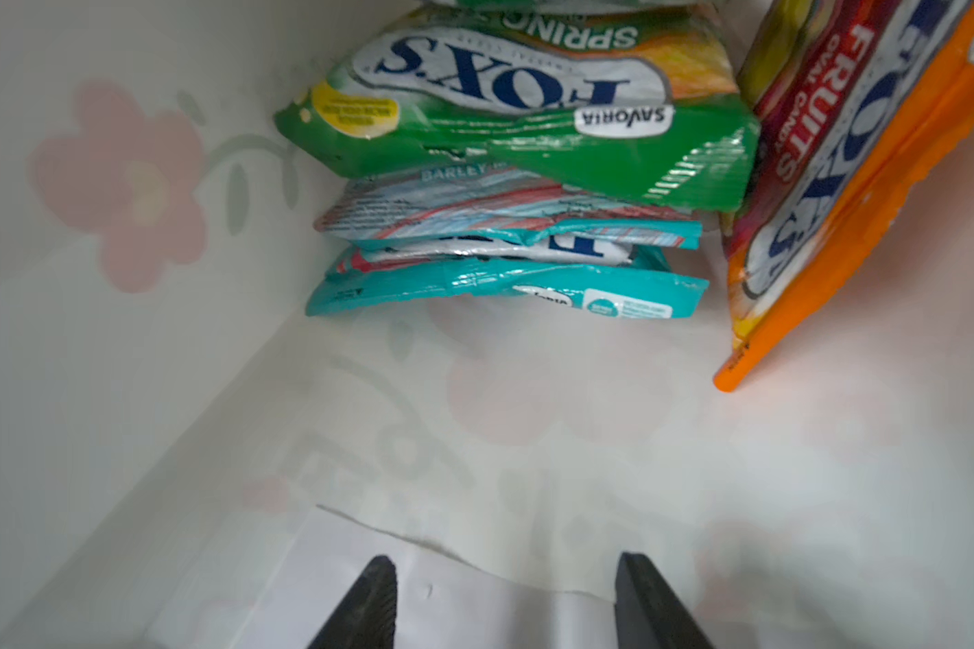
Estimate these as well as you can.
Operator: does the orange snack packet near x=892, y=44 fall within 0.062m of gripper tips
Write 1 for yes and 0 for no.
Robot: 0
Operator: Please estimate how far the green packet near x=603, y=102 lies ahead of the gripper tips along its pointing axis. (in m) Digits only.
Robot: 0.093
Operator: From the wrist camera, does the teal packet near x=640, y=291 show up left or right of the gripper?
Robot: right
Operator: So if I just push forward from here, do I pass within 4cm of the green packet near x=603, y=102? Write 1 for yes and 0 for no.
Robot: 0
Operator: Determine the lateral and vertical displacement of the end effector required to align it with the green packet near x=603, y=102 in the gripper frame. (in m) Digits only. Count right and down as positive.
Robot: (0.033, -0.079)
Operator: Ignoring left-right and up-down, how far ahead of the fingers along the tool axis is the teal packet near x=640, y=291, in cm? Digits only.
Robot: 8.7
